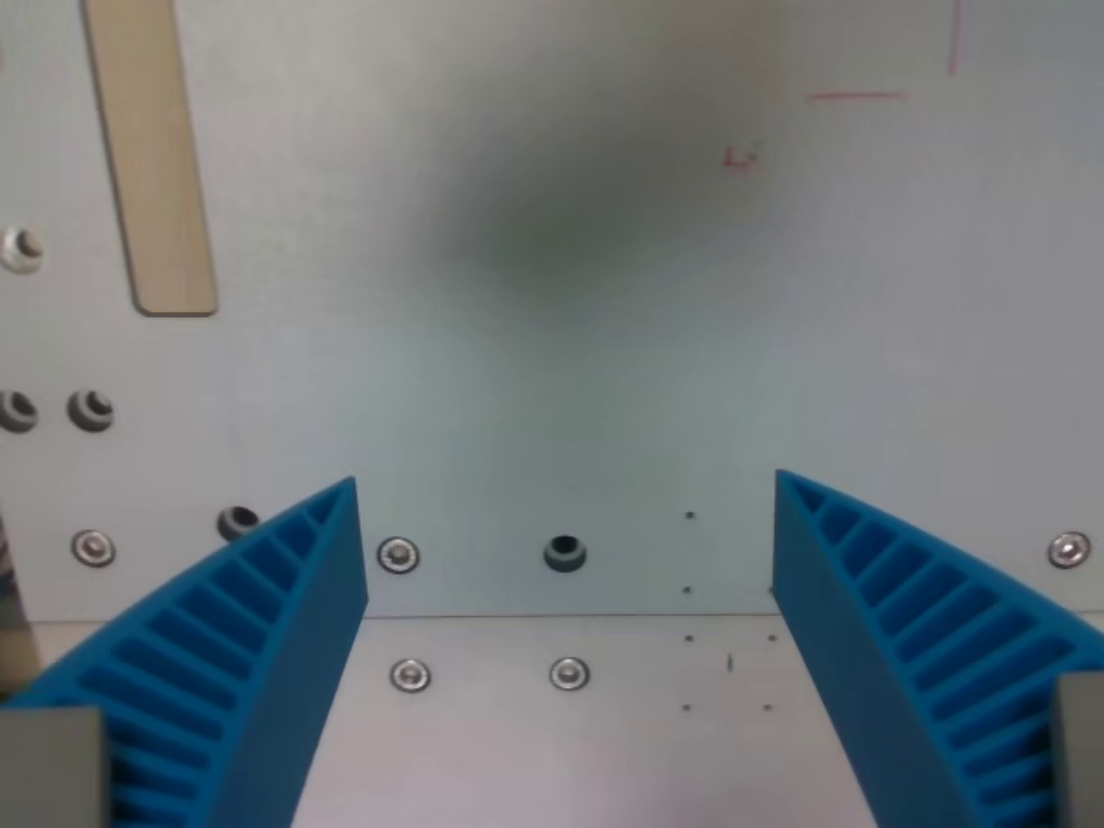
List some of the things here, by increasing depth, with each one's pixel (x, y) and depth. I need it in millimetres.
- wooden strip: [137, 61], 363 mm
- metal screw: [21, 250], 391 mm
- metal screw: [92, 411], 416 mm
- metal screw: [18, 413], 416 mm
- metal screw: [235, 521], 433 mm
- metal screw: [92, 547], 438 mm
- metal screw: [397, 554], 438 mm
- metal screw: [1070, 549], 440 mm
- metal screw: [564, 554], 442 mm
- metal screw: [407, 675], 460 mm
- metal screw: [568, 673], 461 mm

